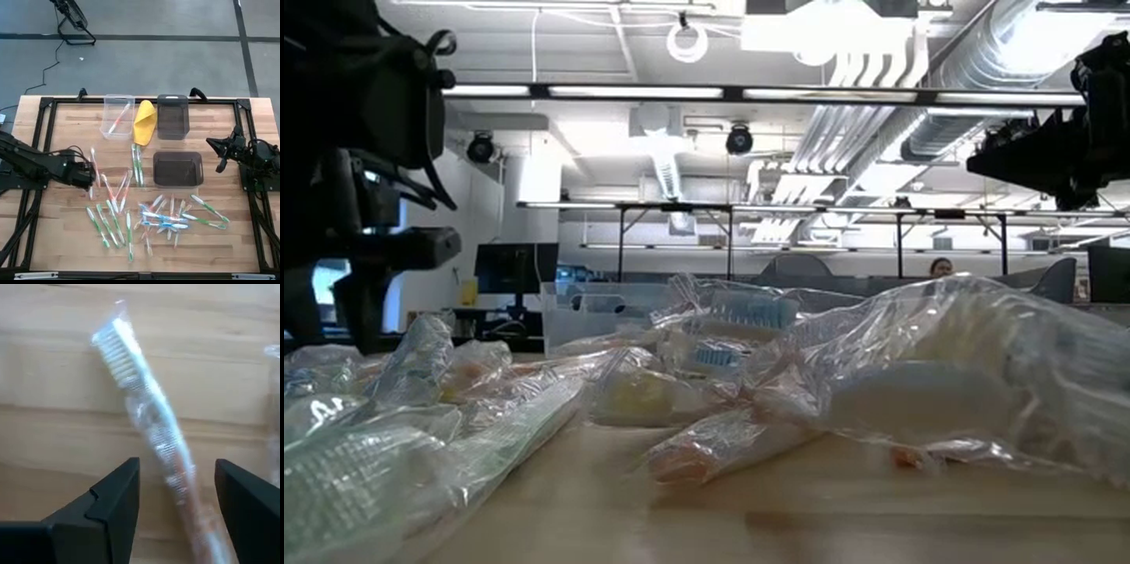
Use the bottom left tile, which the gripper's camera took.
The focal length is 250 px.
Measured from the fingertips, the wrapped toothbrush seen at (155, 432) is 0.8 inches away.
